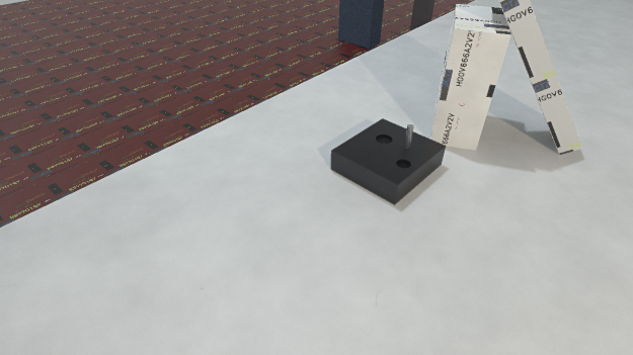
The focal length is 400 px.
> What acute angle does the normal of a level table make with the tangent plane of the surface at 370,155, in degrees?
90
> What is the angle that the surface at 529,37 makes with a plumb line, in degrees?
0
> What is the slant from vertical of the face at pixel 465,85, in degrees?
0
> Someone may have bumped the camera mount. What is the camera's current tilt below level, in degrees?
39
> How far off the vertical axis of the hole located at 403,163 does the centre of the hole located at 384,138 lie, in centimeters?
4
